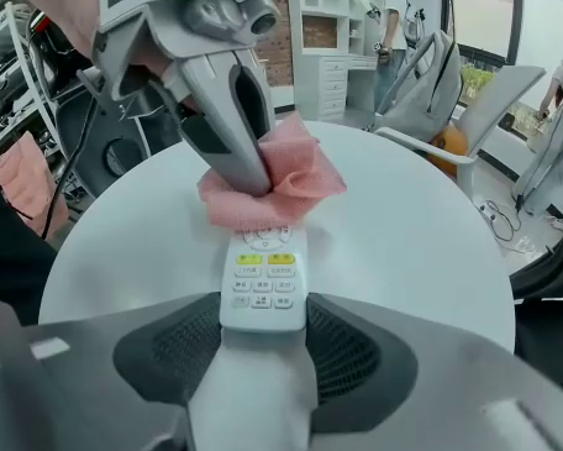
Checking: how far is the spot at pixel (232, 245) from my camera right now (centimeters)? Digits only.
13

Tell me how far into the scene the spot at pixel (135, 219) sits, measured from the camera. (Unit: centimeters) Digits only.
17

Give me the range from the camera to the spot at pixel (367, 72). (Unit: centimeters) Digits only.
164

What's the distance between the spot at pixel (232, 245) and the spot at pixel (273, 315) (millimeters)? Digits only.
55

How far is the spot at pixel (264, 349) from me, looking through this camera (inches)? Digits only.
4

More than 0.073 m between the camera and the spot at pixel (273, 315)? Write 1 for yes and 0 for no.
1

